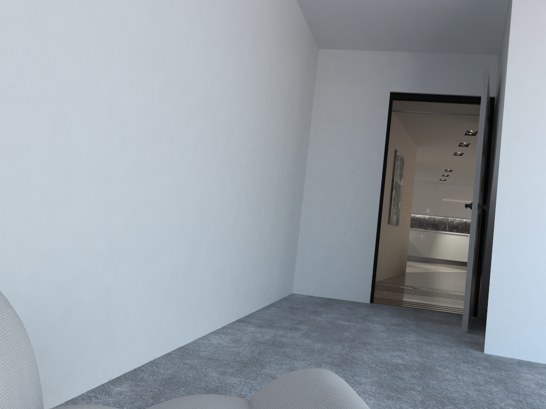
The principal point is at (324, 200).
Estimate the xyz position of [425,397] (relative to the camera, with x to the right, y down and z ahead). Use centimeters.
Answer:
(42, 83, 197)

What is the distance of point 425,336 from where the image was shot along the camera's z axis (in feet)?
10.6

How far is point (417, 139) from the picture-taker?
8.64 m

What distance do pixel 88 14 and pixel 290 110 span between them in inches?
98.6

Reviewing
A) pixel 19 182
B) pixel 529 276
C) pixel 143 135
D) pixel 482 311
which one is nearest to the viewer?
pixel 19 182

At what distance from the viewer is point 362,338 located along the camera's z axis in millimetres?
2967

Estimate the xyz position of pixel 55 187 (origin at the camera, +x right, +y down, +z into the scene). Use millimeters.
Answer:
(-817, -37, 1426)

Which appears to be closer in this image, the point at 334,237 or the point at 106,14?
the point at 106,14

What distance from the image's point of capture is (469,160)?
10.2m

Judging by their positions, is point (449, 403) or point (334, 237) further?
point (334, 237)

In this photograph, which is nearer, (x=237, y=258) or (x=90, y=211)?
(x=90, y=211)

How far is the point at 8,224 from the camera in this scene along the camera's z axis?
127 cm

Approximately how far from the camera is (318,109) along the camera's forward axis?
15.6ft

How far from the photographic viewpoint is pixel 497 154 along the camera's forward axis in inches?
138

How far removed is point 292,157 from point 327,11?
1.27 meters

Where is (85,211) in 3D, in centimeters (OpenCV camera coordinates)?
(-80, 4, 156)

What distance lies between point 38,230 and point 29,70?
17.9 inches

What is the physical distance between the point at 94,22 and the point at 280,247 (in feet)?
8.98

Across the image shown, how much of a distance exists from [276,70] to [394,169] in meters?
4.09

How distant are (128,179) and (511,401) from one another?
72.6 inches

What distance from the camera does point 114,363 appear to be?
1806 mm

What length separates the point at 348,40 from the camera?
4.53 meters

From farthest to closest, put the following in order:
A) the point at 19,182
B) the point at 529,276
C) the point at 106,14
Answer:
the point at 529,276
the point at 106,14
the point at 19,182
